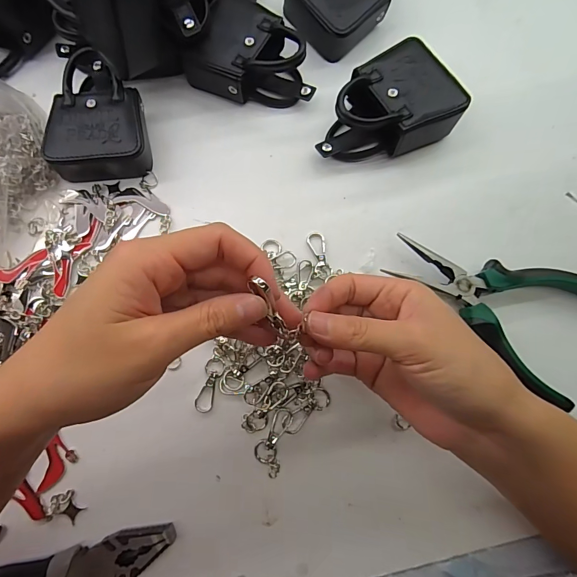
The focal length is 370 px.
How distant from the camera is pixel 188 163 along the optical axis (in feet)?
1.006

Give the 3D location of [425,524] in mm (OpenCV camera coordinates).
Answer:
(90, 158, 267)

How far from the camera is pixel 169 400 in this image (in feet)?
0.891

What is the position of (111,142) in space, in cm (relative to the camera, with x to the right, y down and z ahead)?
(-13.5, -11.1, 26.6)

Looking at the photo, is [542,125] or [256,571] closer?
[256,571]

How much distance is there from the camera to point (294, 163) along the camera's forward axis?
1.015 feet

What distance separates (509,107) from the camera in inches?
13.01

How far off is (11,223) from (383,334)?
0.293 metres

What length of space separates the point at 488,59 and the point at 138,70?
0.299 m

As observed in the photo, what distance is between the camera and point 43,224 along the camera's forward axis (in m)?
0.284

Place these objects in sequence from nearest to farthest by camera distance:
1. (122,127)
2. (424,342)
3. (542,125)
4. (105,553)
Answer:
(424,342)
(105,553)
(122,127)
(542,125)

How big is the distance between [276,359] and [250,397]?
0.033 metres

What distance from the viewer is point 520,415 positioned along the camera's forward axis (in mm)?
196

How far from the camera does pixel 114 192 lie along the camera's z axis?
0.953ft

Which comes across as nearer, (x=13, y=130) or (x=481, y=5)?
(x=13, y=130)

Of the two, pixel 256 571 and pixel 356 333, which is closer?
pixel 356 333

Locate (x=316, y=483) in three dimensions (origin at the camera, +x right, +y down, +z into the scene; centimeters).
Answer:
(1.8, 13.5, 26.7)

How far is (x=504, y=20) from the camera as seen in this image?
34.6cm

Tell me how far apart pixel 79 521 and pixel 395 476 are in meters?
0.220

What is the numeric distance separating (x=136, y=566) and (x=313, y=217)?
0.888 feet

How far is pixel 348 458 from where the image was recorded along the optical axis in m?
0.272

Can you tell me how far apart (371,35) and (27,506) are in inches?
18.46

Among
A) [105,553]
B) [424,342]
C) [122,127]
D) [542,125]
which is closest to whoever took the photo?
[424,342]
